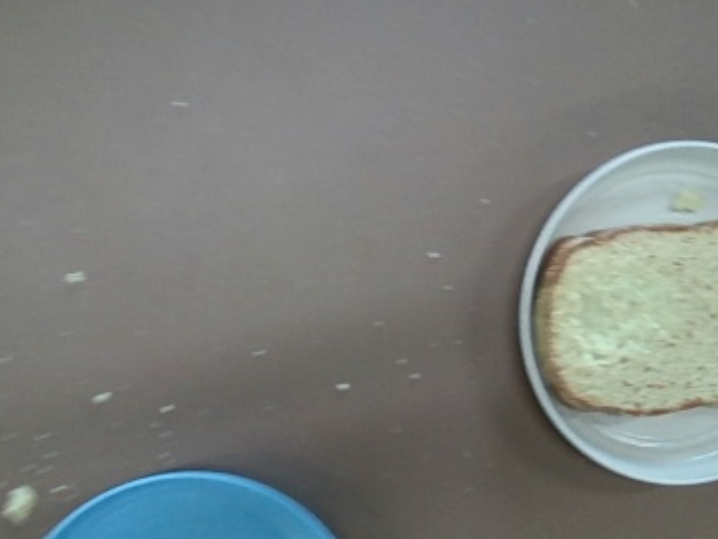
Input: At what distance from the camera does the bread at (658,316) appear? Measure in centimetres. Reply in plain English.
Output: I'd estimate 45.7 cm.
Input: Depth to the spot at pixel (23,13), please. Measure in centimetres. Reply in plain English.
Output: It's 41.9 cm away.
Input: please estimate depth for the spot at pixel (129,230)
Measure in centimetres. Reply in plain English.
Output: Roughly 43.0 cm from the viewpoint.
Input: The spot at pixel (477,7) — depth? Measure in centimetres. Reply in plain English.
Output: I'd say 45.9 cm.
Input: Report the point-to-point distance between the bread at (658,316) and the spot at pixel (493,316). Measure in centimetres. Reply in plain English.
Output: It comes to 9.3 cm.
Input: Is the spot at pixel (318,294) nearer than 20 cm to the camera or not?
Output: no
